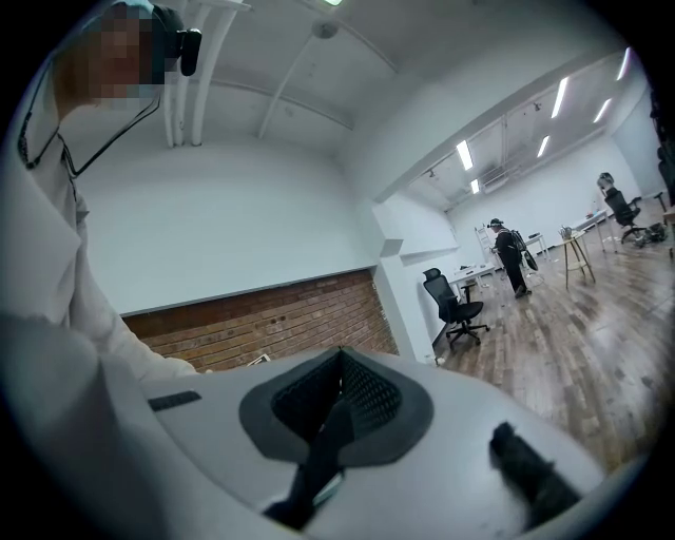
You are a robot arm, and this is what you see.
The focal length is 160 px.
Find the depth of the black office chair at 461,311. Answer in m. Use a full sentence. Relative to the camera, the black office chair at 461,311 sits at a depth of 1.88 m.
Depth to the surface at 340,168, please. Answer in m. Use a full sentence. In camera coordinates, the surface at 340,168 has a depth of 1.99 m.
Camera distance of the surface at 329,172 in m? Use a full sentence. The range from the camera to the surface at 329,172 is 1.81 m.
